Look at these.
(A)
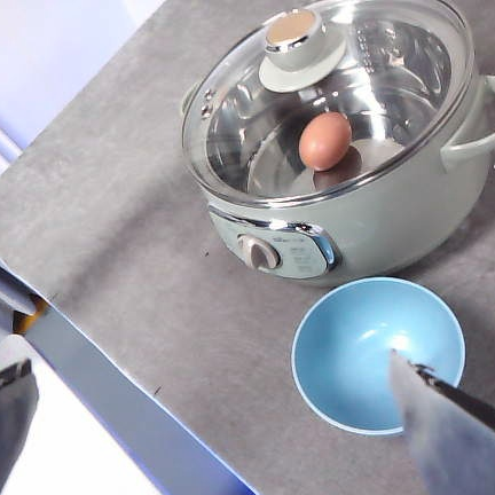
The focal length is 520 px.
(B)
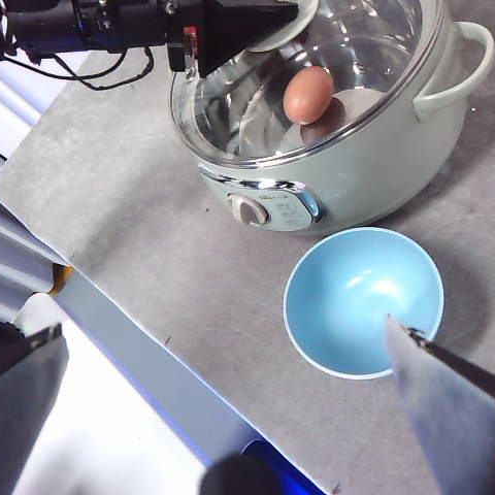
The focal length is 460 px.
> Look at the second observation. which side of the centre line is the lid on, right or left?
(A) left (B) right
B
